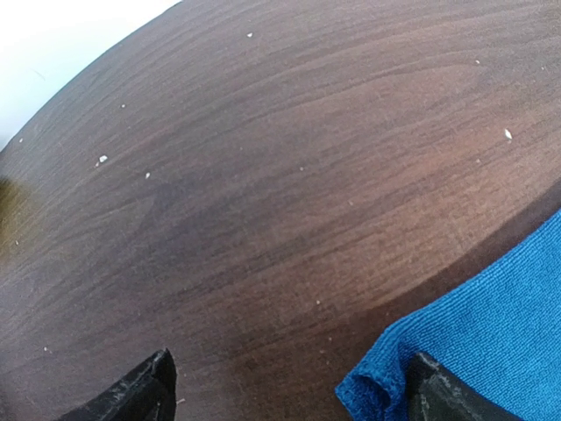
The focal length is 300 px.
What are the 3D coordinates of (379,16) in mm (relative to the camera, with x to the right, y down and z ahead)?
(62, -139, 163)

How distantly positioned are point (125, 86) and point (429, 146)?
232 millimetres

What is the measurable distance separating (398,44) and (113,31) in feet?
0.950

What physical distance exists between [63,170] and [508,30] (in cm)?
35.7

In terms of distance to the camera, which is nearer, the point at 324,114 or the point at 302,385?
the point at 302,385

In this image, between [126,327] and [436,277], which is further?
[126,327]

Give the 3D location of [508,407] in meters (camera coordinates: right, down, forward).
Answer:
(0.084, 0.071, 0.074)

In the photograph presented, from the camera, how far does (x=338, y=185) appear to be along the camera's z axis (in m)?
0.130

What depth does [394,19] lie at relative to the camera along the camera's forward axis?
0.523 ft

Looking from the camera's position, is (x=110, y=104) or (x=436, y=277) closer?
(x=436, y=277)

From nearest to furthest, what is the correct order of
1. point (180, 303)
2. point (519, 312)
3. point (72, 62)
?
1. point (519, 312)
2. point (180, 303)
3. point (72, 62)

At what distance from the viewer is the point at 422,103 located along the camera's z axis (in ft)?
0.438

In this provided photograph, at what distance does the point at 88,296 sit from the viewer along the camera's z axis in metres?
0.146

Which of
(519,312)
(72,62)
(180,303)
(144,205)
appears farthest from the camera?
(72,62)

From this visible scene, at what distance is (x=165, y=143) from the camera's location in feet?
0.548

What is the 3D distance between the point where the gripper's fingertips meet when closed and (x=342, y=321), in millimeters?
30

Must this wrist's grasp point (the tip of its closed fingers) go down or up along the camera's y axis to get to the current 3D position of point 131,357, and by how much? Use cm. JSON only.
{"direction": "down", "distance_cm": 1.8}

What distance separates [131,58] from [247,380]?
278mm

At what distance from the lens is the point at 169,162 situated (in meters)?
0.160

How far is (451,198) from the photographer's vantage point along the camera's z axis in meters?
0.115

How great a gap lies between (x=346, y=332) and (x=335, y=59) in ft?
0.485

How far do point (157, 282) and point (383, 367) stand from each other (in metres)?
0.111

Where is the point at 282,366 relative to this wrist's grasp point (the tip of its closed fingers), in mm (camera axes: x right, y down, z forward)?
(-3, 7, 17)

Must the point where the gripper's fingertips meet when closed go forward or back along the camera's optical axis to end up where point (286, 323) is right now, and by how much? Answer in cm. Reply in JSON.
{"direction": "forward", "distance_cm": 2.3}

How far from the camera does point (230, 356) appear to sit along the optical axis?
0.116 m

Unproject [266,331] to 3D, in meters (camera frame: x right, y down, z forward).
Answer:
(-0.009, 0.047, 0.116)

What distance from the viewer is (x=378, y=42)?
15.5cm
